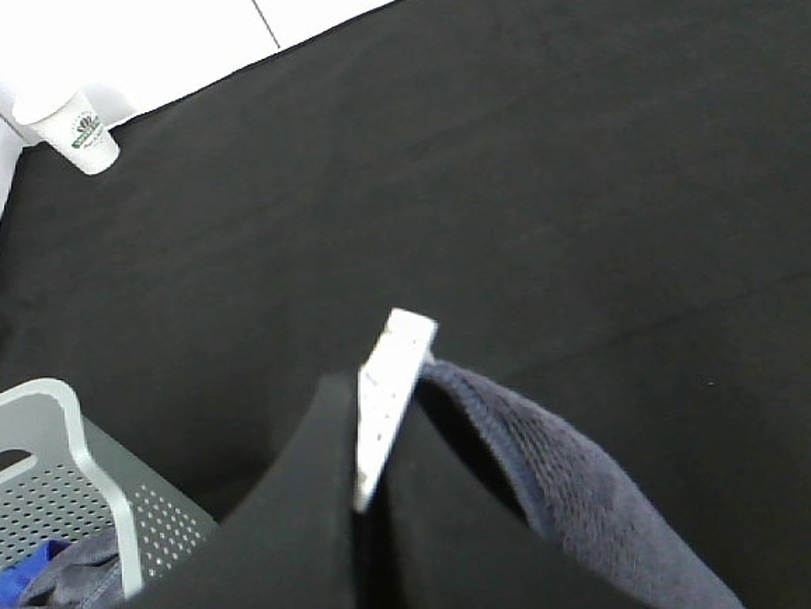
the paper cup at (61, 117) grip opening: 7.1 cm
